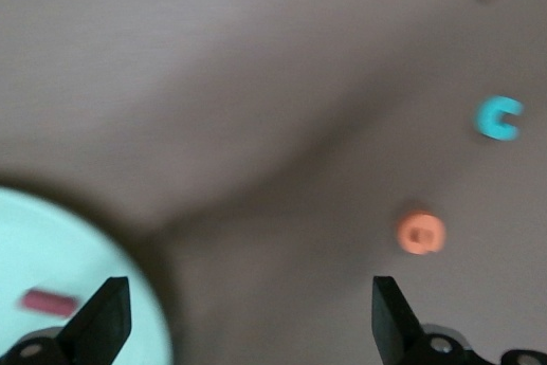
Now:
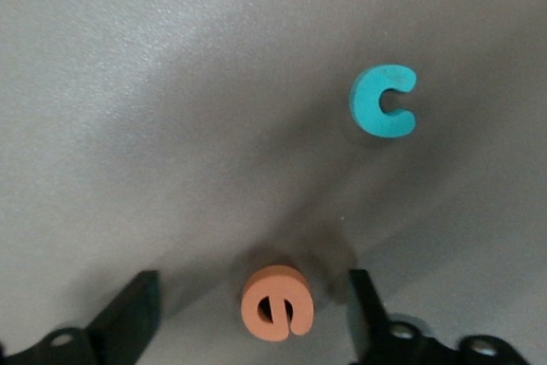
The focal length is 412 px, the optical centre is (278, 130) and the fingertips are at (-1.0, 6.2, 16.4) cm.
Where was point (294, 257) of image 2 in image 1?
[432, 207]
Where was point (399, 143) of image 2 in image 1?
[500, 143]
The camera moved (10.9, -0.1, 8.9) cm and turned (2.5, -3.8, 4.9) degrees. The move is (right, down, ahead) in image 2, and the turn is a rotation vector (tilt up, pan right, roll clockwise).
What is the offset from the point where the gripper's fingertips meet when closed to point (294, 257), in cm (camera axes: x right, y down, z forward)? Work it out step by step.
In image 1: (432, 207)
Lens distortion: small
Corrected for the turn = (432, 207) rotated by (-2.5, 3.8, -4.9) degrees = (473, 213)
Disparity in x = 473 - 294 = 179 px
Pixels from centre = 473 - 278 = 195 px
Depth = (focal length * move right - pixels from centre * move ahead) / disparity = (412 * 10.9 - 195 * 8.9) / 179 = (4490.8 - 1735.5) / 179 = 2755.3 / 179 = 15.4 cm
Right of the camera = (x - centre x) * depth / focal length = (294 - 278) * 15.4 / 412 = 0.6 cm
Down from the camera = (y - centre y) * depth / focal length = (257 - 130) * 15.4 / 412 = 4.7 cm
From the fingertips = (right, down, depth) - fingertips = (0.6, 4.7, 15.4) - (-1.0, 6.2, 16.4) = (1.6, -1.5, -1.0) cm
Between the fingers? maybe
